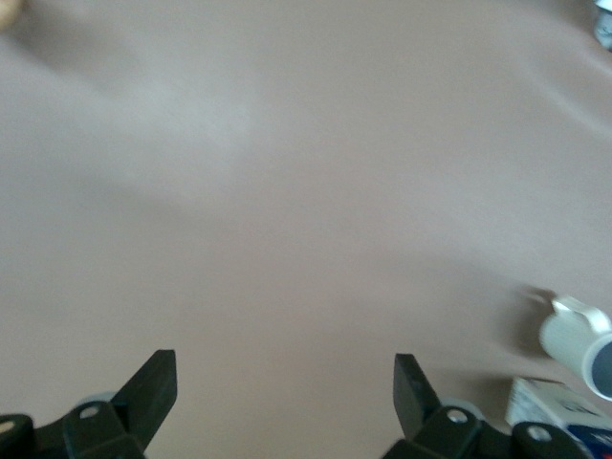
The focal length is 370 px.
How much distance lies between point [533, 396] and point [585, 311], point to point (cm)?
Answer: Approximately 14 cm.
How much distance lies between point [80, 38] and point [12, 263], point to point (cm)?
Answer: Approximately 34 cm.
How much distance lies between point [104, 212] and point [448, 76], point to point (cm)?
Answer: Approximately 51 cm.
